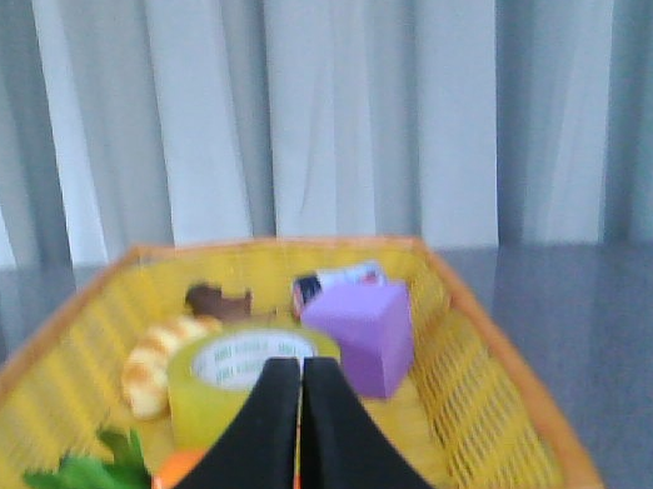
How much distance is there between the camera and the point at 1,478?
0.291 metres

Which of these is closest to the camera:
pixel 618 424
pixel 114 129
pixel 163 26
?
pixel 618 424

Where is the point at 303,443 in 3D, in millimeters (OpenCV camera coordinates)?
(-4, 32, 98)

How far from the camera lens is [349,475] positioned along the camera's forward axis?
0.074 meters

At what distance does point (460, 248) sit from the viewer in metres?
0.769

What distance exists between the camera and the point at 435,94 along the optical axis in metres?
0.718

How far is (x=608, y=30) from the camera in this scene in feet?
2.271

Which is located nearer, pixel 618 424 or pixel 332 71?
pixel 618 424

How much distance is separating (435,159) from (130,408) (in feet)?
1.549

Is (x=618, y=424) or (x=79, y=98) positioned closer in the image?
(x=618, y=424)

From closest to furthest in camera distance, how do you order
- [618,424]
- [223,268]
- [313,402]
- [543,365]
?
1. [313,402]
2. [618,424]
3. [543,365]
4. [223,268]

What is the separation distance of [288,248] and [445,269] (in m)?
0.165

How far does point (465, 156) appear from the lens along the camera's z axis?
2.437 ft

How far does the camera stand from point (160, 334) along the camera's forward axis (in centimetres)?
44.8

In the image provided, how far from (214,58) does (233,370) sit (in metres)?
0.411

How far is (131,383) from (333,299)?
151mm

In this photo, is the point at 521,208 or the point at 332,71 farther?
the point at 521,208

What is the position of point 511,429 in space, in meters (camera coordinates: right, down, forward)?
(0.091, 0.091, 0.308)

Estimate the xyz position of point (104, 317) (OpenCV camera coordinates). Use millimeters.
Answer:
(-168, 55, 459)

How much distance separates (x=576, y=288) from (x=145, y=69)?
1.734ft

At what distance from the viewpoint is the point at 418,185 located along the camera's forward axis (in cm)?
77.0

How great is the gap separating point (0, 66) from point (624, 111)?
73.6 centimetres

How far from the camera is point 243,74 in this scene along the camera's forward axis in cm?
72.2
